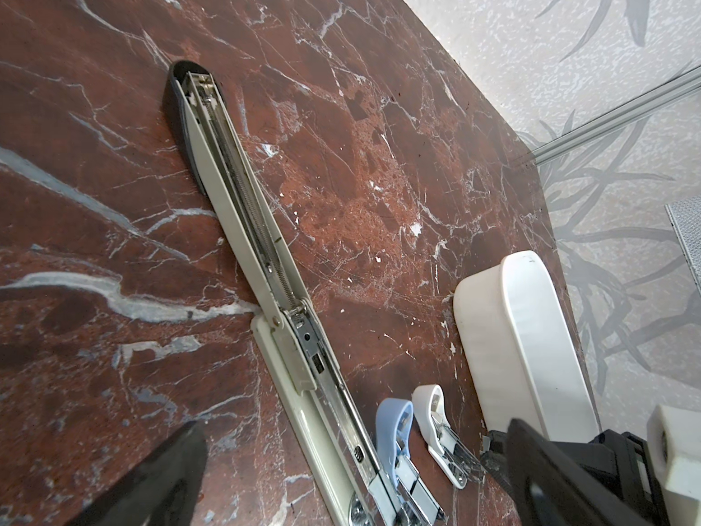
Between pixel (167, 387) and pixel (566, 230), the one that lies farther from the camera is pixel (566, 230).
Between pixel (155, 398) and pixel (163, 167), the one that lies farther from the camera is pixel (163, 167).
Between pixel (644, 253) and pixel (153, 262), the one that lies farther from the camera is pixel (644, 253).
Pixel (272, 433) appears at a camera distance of 175 millimetres.
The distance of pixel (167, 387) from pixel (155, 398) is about 6 millimetres.
